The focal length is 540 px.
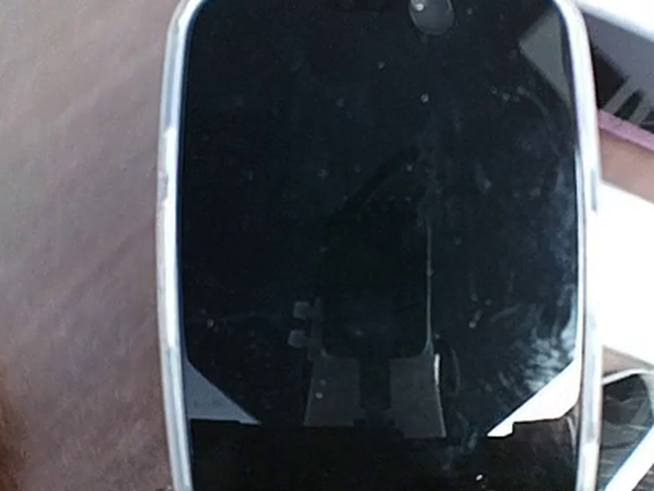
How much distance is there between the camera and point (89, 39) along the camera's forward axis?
305 millimetres

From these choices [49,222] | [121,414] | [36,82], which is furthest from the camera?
[36,82]

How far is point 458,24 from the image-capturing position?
3.49 inches

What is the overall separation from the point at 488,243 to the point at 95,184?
0.236 meters

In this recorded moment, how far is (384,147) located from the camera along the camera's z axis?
0.089 meters

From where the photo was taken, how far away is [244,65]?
3.59 inches

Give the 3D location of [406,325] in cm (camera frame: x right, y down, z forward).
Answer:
(1.3, 1.3, 8.7)

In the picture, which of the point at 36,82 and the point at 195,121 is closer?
the point at 195,121

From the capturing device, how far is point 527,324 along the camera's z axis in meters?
0.086

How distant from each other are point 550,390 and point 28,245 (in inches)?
10.33

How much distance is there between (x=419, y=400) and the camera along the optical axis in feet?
0.284

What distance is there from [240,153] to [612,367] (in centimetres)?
21.0

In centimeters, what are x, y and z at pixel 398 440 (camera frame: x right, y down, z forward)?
(1.2, 3.3, 8.7)

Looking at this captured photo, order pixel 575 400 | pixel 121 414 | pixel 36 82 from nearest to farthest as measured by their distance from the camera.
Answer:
pixel 575 400 → pixel 121 414 → pixel 36 82

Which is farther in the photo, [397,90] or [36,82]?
[36,82]

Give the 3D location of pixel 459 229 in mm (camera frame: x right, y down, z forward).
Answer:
(22, -3, 87)

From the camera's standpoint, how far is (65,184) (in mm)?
269

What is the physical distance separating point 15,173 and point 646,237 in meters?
0.337

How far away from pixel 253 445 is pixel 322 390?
0.016 m

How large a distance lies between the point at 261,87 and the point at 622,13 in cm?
30.9

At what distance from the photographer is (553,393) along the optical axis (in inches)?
3.33

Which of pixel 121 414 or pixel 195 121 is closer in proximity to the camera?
pixel 195 121

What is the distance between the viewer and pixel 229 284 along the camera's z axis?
0.297ft
